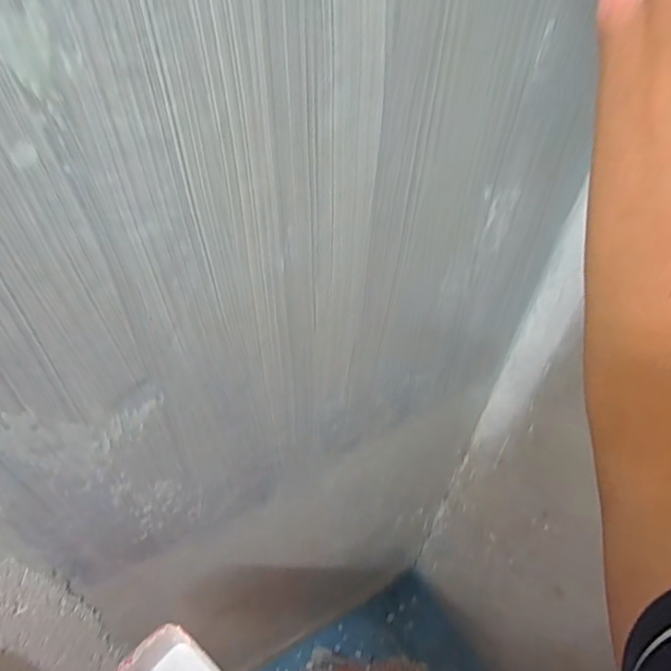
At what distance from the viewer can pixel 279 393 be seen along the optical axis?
1.930ft

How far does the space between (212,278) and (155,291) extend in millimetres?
52

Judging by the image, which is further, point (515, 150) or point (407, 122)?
point (515, 150)

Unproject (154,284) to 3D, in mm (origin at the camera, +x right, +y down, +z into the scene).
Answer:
(-149, -41, 396)

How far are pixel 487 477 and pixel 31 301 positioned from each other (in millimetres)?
958

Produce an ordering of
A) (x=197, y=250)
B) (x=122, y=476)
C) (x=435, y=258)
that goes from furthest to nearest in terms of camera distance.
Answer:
1. (x=435, y=258)
2. (x=122, y=476)
3. (x=197, y=250)

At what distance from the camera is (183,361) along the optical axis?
46.7 centimetres

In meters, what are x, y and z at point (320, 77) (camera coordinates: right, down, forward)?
(-0.013, -0.185, 0.383)

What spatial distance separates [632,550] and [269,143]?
14.07 inches

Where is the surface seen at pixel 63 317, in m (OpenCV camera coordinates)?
(-0.210, -0.014, 0.363)

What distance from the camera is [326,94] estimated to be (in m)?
0.39

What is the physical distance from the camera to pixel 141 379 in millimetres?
447

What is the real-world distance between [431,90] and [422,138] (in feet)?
0.13

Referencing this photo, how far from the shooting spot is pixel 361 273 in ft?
1.78

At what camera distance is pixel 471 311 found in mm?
723

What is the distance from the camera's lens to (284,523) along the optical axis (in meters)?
0.82

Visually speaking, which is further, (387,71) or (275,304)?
(275,304)

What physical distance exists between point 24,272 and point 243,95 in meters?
0.19

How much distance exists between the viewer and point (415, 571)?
1.51 meters

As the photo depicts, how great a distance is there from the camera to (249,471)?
661 millimetres

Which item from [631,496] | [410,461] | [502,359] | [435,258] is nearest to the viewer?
[631,496]

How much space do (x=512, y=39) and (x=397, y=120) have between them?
11.9cm

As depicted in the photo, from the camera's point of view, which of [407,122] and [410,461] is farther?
[410,461]
